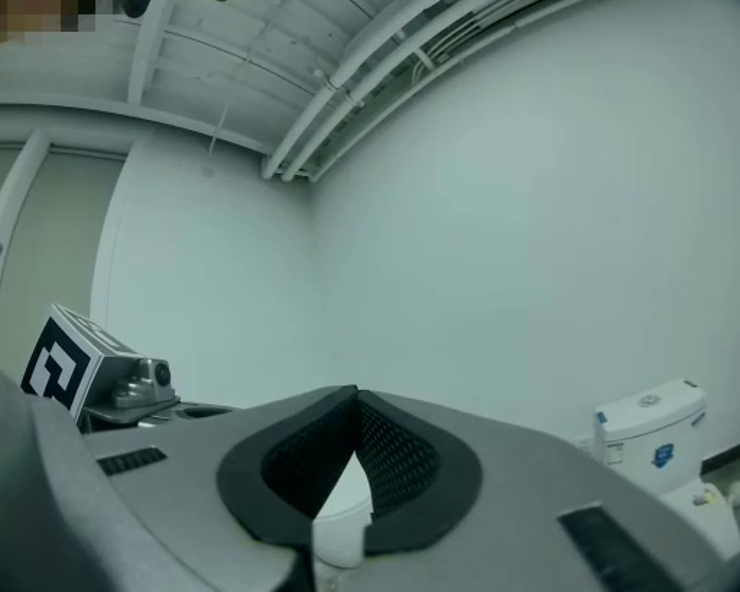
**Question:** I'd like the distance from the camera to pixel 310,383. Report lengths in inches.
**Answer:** Roughly 55 inches

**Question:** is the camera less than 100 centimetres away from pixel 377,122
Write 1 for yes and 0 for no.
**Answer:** 0

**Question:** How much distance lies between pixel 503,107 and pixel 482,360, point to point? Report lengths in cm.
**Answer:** Roughly 126 centimetres

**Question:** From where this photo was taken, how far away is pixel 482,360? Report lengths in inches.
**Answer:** Roughly 37 inches

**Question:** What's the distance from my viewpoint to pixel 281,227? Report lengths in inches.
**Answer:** Roughly 61 inches

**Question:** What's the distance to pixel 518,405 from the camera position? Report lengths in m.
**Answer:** Roughly 0.82 metres

